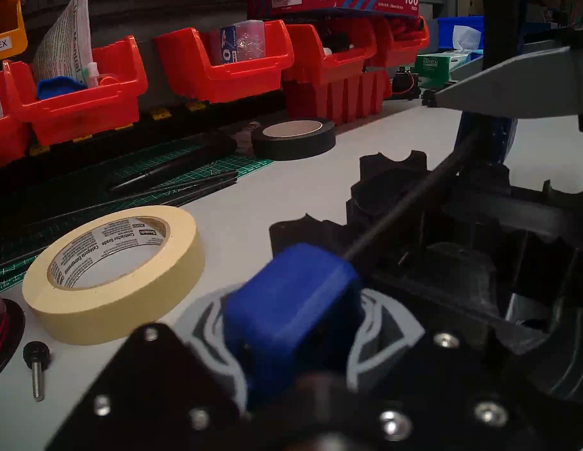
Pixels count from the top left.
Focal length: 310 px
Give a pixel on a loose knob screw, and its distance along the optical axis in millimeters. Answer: (36, 365), 138 millimeters
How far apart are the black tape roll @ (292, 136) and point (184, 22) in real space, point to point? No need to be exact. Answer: 244 millimeters
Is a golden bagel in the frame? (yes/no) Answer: No
